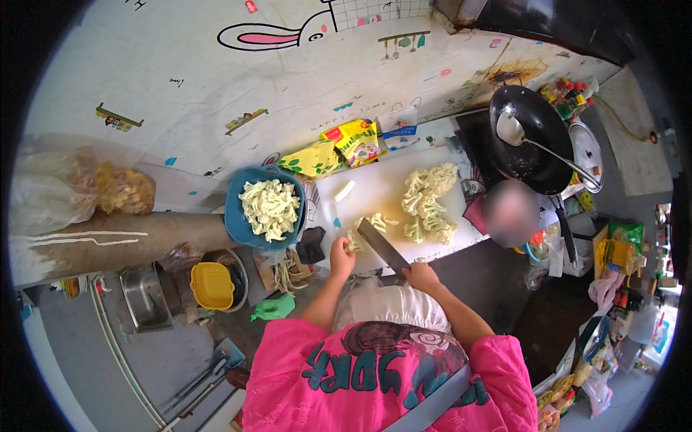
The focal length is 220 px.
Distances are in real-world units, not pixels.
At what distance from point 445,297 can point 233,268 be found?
1045 millimetres

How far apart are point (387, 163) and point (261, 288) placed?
1.005m

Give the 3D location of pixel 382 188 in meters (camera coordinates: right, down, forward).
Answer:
(0.100, -0.121, 0.660)

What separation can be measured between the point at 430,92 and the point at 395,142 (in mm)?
207

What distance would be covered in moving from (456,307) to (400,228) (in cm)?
30.8

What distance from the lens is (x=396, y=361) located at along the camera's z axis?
0.773 ft

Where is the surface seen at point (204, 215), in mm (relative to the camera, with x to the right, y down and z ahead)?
(-369, -33, 478)

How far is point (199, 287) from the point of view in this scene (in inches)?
35.56

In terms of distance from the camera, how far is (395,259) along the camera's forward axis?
70.1cm

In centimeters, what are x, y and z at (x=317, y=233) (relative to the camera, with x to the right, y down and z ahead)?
(-10.0, 1.8, 69.7)

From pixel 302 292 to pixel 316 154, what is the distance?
962 millimetres

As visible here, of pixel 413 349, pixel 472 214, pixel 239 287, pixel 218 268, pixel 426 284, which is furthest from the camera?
pixel 239 287

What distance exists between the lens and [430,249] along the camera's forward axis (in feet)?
2.163

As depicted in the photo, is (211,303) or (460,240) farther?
(211,303)

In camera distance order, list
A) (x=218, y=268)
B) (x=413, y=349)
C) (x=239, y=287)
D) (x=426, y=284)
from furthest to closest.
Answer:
(x=239, y=287) > (x=218, y=268) > (x=426, y=284) > (x=413, y=349)

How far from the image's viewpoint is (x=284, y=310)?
1203 millimetres

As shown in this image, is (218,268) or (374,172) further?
(218,268)

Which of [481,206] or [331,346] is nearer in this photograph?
[331,346]

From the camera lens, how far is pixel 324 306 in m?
0.459

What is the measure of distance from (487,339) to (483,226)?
41.2 centimetres

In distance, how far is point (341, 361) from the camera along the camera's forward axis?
26.2 centimetres

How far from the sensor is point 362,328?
1.051ft

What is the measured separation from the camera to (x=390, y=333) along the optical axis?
29.3 cm
